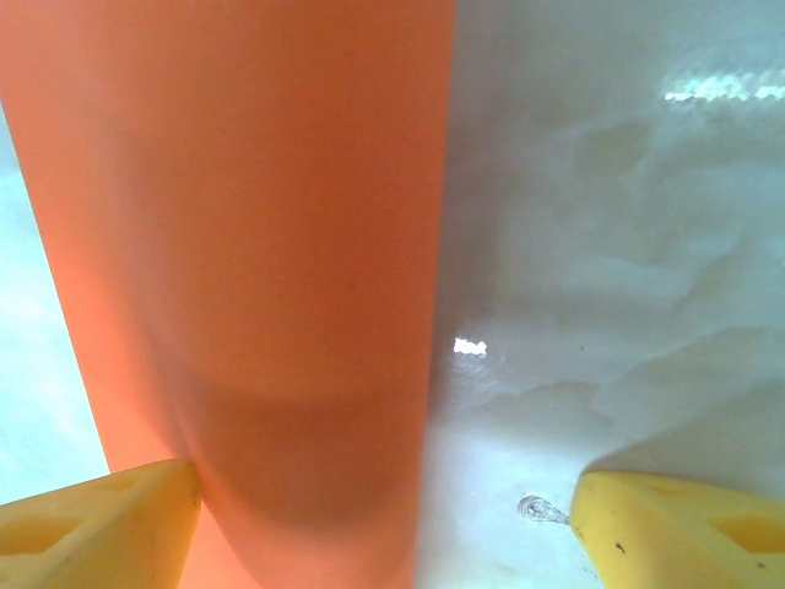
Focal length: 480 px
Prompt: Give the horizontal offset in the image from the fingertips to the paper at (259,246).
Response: 1.9 centimetres to the left

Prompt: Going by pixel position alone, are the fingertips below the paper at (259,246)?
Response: yes

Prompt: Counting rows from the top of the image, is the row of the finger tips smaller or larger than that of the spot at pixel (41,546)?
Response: smaller

